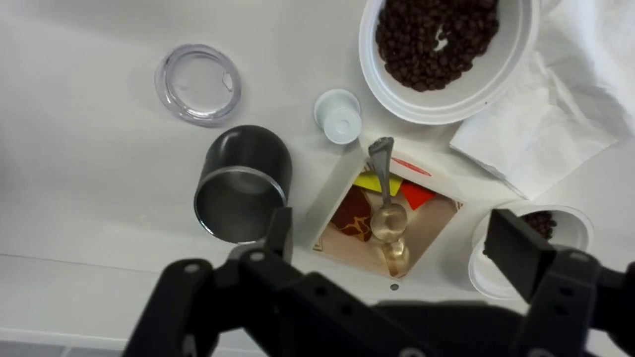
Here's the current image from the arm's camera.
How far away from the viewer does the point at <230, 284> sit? 111 millimetres.
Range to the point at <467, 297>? 567 millimetres.
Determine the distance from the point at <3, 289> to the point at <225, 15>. 415 millimetres.
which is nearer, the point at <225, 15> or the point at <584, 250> The point at <225, 15>.
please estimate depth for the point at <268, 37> 352 millimetres.
